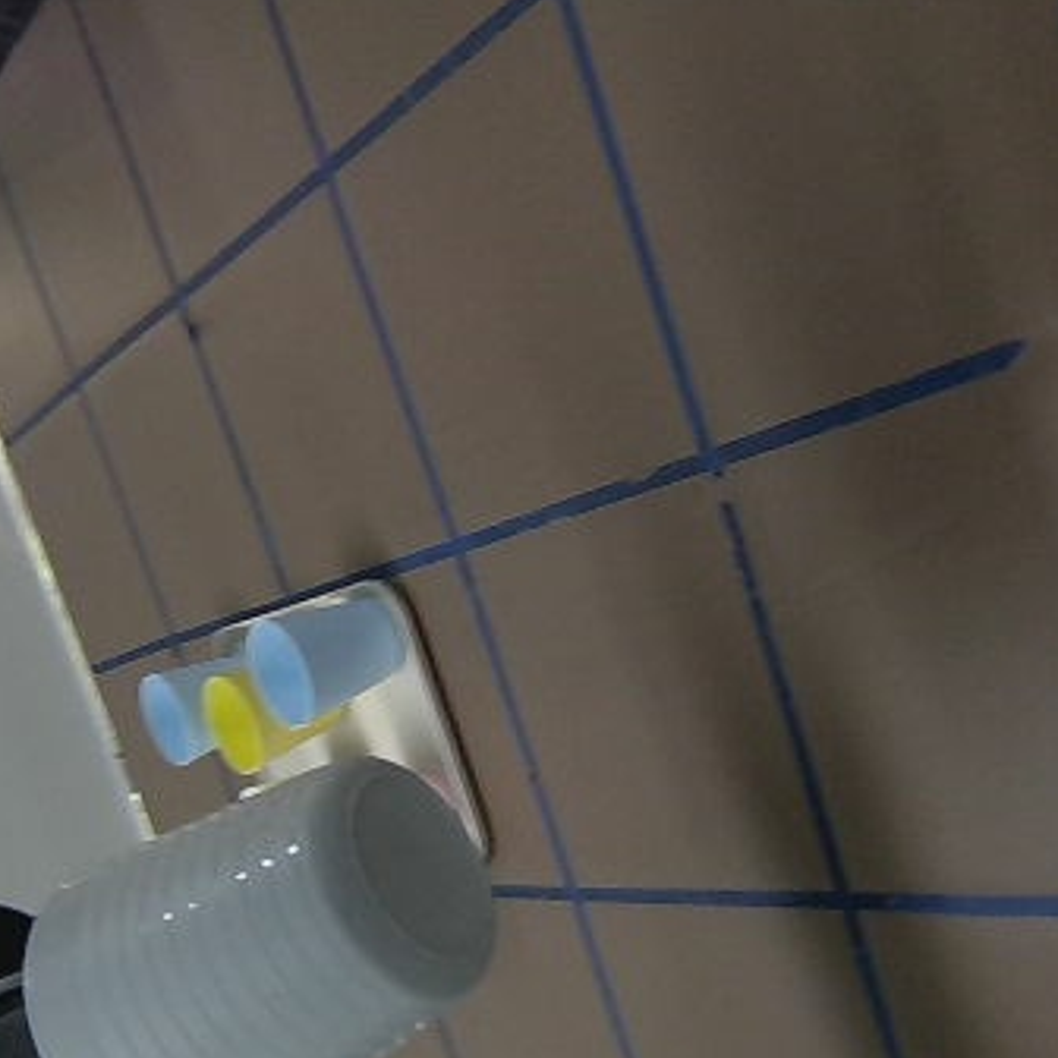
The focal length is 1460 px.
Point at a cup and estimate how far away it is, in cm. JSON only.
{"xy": [313, 656], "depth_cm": 95.9}
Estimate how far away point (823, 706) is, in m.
0.733
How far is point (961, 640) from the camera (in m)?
0.653
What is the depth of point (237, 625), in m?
1.171
